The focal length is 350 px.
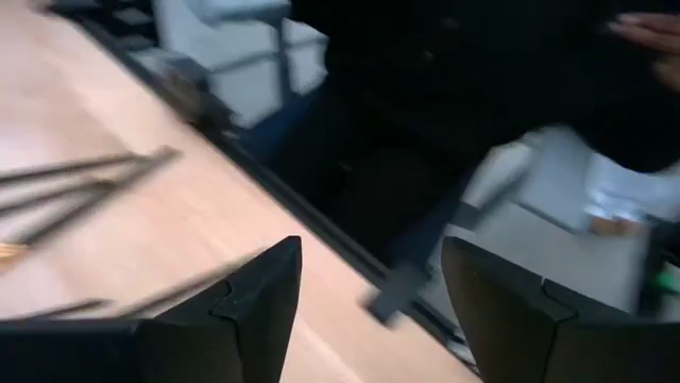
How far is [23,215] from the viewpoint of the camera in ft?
0.797

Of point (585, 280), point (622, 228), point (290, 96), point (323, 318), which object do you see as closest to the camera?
point (323, 318)

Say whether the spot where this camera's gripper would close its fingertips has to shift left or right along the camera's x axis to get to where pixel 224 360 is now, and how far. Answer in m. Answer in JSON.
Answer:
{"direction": "left", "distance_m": 0.029}

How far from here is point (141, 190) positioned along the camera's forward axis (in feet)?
0.907

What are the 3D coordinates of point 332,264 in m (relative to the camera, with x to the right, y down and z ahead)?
(-0.009, 0.055, 0.271)

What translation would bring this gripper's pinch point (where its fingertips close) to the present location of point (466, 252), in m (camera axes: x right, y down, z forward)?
(0.022, -0.004, -0.020)

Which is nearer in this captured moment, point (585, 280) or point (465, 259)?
point (465, 259)

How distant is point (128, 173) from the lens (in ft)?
0.931

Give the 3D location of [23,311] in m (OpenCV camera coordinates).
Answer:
(-0.193, 0.070, 0.206)

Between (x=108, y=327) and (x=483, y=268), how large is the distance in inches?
2.86

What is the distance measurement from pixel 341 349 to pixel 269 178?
0.523 feet

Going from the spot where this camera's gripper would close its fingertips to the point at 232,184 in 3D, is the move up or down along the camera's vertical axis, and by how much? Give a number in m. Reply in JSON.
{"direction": "up", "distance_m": 0.028}

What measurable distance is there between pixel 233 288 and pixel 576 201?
65.72 inches

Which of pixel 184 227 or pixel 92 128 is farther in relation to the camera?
pixel 92 128

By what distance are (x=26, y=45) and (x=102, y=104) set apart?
0.127 m

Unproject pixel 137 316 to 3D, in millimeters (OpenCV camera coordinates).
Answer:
(-131, 78, 217)

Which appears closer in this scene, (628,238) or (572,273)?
(572,273)

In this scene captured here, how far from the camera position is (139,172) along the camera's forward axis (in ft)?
0.942

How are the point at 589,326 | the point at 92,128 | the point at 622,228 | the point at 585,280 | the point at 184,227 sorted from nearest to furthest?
the point at 589,326, the point at 184,227, the point at 92,128, the point at 585,280, the point at 622,228

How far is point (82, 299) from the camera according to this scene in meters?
0.217

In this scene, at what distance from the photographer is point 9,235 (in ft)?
0.763

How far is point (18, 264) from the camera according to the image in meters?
0.222

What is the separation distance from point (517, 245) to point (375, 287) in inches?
46.68

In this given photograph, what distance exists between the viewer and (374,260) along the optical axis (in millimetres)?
282

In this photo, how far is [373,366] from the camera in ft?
0.750

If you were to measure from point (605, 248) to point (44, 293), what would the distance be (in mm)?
1669

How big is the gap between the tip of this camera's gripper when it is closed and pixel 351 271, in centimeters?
16.6
